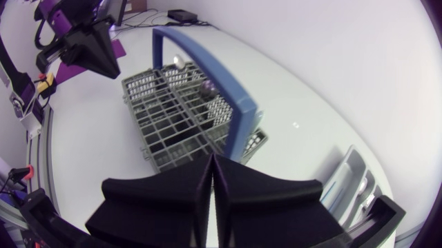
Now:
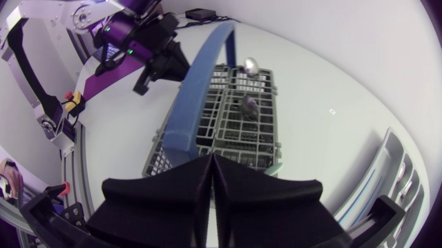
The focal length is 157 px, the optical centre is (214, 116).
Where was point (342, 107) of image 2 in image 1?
[305, 121]
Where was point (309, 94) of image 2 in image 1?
[274, 105]
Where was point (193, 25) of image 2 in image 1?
[172, 25]
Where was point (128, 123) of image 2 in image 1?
[95, 112]
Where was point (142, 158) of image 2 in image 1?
[106, 148]
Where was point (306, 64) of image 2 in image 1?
[276, 78]
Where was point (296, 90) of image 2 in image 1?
[262, 101]
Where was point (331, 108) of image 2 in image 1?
[295, 121]
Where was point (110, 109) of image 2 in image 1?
[80, 96]
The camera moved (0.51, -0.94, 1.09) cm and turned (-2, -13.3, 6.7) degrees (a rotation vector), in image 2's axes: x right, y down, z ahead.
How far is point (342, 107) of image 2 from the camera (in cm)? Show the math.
In image 1: (305, 121)
Lens distortion: too large to triangulate
Depth by eye ≈ 33.3 cm
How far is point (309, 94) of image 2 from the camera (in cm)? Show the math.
In image 1: (274, 105)
Lens distortion: too large to triangulate
Depth by eye ≈ 37.7 cm
